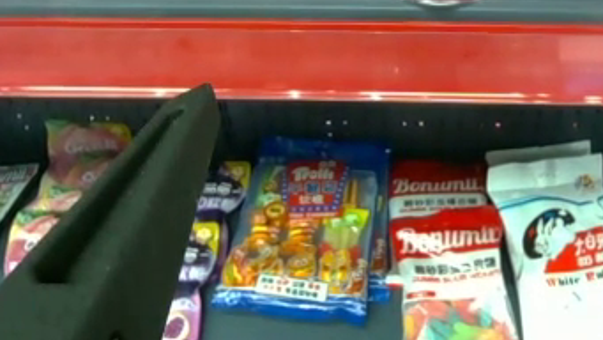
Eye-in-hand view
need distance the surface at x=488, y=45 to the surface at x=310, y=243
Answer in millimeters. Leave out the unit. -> 418
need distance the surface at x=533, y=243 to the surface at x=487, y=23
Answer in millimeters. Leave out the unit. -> 401
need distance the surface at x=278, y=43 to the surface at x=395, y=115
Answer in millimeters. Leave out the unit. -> 454
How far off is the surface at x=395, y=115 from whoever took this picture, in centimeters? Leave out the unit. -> 72.1
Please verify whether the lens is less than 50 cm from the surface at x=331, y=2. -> Yes
